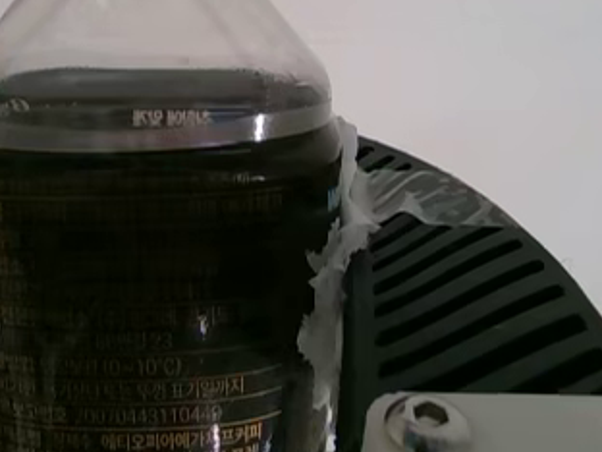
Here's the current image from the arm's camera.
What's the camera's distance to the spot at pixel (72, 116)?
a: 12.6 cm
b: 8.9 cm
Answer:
b: 8.9 cm
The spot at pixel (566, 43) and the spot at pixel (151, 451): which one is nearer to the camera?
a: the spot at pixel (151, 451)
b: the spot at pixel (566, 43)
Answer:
a: the spot at pixel (151, 451)
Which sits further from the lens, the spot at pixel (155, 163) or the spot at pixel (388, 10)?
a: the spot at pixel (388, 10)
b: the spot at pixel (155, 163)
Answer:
a: the spot at pixel (388, 10)
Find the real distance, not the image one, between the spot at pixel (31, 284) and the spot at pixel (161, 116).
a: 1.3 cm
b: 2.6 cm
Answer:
b: 2.6 cm
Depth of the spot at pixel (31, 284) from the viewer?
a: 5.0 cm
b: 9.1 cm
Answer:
b: 9.1 cm
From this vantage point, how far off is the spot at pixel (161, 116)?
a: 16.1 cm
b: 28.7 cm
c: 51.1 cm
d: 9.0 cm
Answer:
d: 9.0 cm
